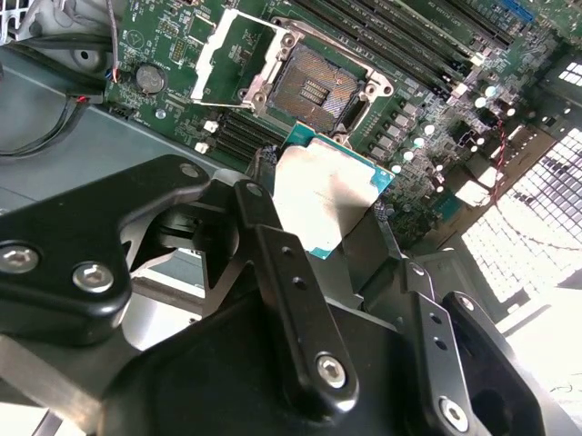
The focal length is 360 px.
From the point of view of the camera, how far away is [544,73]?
263 mm

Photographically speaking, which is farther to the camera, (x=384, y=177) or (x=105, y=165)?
(x=105, y=165)

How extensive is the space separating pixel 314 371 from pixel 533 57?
0.297 metres

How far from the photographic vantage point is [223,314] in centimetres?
7.1

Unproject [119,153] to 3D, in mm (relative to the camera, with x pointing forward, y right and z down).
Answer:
(257, -122, -45)

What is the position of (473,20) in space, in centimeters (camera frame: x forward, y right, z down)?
(24.1, 12.4, -13.2)

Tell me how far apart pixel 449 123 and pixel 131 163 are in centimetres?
24.5

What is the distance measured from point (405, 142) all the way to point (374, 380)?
25.3 cm

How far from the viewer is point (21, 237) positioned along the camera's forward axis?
61mm

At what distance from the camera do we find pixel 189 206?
0.101 metres

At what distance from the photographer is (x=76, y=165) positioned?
22.6 centimetres

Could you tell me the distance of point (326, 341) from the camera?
6.7 centimetres

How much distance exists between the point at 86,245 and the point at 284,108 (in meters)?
0.234

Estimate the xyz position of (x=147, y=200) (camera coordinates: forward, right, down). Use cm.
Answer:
(8.5, -3.4, -0.4)

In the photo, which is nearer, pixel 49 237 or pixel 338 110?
pixel 49 237

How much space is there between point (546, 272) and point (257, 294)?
8.75 inches

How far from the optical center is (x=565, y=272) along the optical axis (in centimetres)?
21.3

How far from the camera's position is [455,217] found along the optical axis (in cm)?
31.8

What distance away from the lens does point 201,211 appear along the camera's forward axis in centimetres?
10.3

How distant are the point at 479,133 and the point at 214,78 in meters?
0.213

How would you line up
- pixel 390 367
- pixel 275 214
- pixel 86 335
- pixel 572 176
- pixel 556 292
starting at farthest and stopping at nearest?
pixel 572 176, pixel 556 292, pixel 275 214, pixel 390 367, pixel 86 335

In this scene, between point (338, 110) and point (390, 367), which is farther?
point (338, 110)

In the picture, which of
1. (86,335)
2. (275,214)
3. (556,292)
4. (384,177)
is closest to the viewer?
(86,335)
